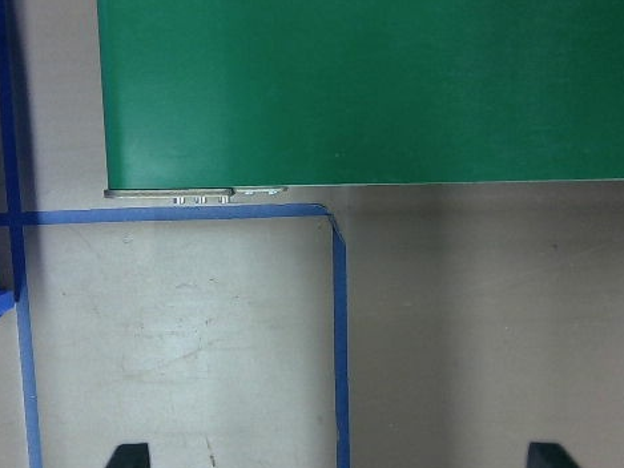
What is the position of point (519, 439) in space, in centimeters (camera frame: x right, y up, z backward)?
(16.2, -16.0, -48.6)

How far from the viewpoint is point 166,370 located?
47.1cm

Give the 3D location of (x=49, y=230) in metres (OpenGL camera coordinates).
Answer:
(-0.195, 0.002, -0.455)

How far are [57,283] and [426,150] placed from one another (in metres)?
0.29

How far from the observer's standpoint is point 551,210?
18.21 inches

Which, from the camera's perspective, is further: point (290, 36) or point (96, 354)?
point (96, 354)

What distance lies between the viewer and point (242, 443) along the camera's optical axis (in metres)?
0.48

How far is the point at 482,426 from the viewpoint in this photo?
1.586ft

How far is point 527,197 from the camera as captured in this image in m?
0.46

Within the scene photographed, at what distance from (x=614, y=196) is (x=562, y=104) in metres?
0.12

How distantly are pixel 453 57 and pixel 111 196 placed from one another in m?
0.23

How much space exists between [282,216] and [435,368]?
16.6 centimetres

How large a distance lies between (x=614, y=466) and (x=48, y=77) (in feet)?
1.71

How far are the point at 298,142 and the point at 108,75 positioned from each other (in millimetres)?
124

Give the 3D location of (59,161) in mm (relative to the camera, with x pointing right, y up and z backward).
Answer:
(-186, 53, -449)

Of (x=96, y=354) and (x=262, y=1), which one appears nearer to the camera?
(x=262, y=1)

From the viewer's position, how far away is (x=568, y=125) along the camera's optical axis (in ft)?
1.27

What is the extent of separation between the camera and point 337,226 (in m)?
0.46

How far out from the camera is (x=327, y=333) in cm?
47.1

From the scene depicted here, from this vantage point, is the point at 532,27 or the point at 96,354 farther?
the point at 96,354

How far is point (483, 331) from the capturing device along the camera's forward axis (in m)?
0.47
